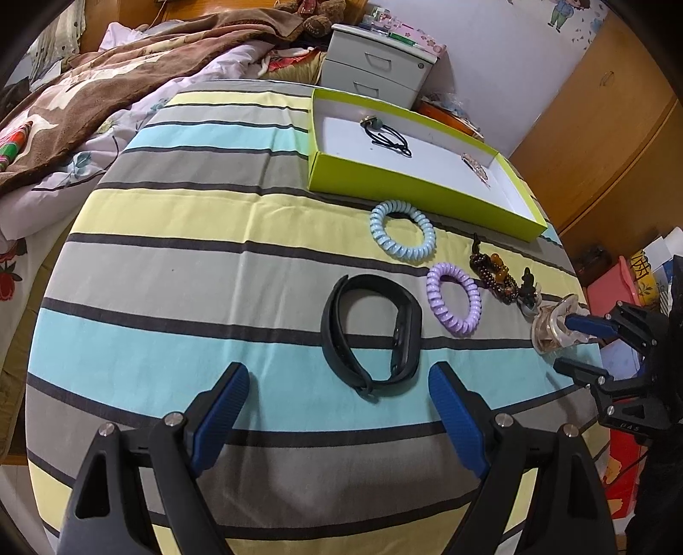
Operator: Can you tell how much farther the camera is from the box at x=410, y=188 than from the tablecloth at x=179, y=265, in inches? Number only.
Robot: 2
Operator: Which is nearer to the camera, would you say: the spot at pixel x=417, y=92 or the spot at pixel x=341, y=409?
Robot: spot at pixel x=341, y=409
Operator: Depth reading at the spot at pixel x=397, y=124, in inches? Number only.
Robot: 10
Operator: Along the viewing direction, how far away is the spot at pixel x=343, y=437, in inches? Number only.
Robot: 5
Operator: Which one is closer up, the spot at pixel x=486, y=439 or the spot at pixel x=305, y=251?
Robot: spot at pixel x=486, y=439
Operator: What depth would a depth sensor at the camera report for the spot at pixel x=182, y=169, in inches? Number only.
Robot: 6
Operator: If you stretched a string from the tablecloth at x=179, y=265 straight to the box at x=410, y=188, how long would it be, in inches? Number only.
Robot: 7
